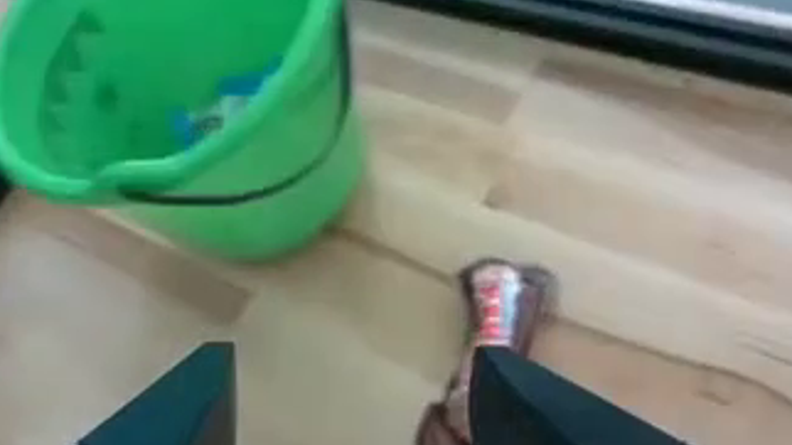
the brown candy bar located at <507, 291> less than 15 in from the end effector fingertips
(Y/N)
Y
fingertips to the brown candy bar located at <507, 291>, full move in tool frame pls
right 3.0 in / down 3.1 in / forward 8.4 in
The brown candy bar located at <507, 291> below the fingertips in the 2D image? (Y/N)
N
